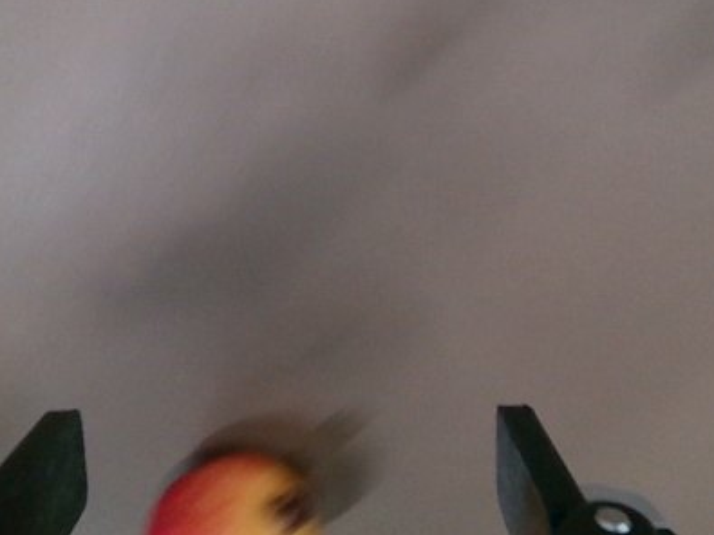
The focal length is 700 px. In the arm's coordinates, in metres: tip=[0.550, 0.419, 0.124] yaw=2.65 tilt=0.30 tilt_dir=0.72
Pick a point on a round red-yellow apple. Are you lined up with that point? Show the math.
Round red-yellow apple: pixel (234, 528)
Going straight down, the gripper lands at: (338, 199)
Offset right in the image ≈ -0.041 m
Offset up in the image ≈ -0.135 m
Image right, in the arm's axes = (cos(yaw), sin(yaw)) = (cos(2.65), sin(2.65)) = (-0.882, 0.472)
Image up, in the arm's axes = (-sin(yaw), cos(yaw)) = (-0.472, -0.882)
Move = offset right × image right + offset up × image up = -0.041 × (-0.882, 0.472) + (-0.135) × (-0.472, -0.882) = (0.100, 0.100) m
Target = tip + move = (0.550, 0.419) + (0.100, 0.100) = (0.650, 0.519) m
Distance to move = √(0.100² + 0.100²) = 0.141 m
Lined up (within 0.02 m)? 0.141 ≥ 0.02, so no
